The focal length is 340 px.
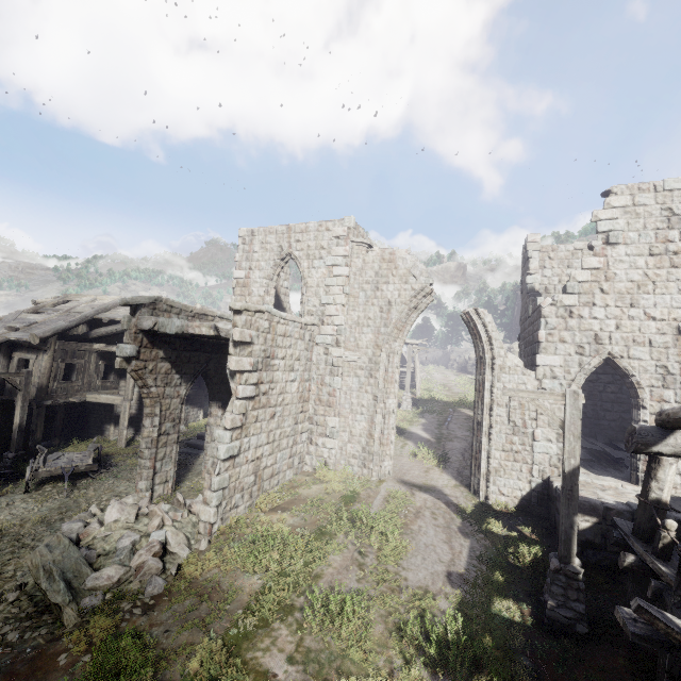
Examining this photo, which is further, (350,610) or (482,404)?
(482,404)

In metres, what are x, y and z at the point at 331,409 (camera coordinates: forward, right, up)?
(13.94, -0.37, -2.81)

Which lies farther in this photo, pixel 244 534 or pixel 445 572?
pixel 244 534

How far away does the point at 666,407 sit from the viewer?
34.0ft

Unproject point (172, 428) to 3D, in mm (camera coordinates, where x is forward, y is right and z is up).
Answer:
(11898, -5856, -3068)

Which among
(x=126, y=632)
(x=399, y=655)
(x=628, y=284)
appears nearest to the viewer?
(x=399, y=655)

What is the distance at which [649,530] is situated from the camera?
6.70m

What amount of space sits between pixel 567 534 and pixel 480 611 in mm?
2421

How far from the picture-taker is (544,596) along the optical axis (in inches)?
284

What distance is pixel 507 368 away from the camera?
1211 cm

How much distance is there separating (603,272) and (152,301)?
14770mm

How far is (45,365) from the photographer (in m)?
16.4

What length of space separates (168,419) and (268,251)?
27.7 feet

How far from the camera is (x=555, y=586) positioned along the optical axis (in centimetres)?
697

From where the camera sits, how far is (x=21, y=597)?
718 cm

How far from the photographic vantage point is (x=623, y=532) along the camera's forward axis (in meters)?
7.10

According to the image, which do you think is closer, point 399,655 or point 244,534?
point 399,655

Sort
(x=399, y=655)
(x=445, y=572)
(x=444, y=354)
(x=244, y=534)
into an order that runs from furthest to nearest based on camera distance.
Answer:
(x=444, y=354)
(x=244, y=534)
(x=445, y=572)
(x=399, y=655)

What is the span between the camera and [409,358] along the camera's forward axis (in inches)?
1006

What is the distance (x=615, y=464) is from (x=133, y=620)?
614 inches

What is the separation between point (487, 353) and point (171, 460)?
1181cm

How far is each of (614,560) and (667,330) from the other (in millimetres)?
6940

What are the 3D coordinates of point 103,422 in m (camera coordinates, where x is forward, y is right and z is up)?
(20.77, -14.44, -5.03)
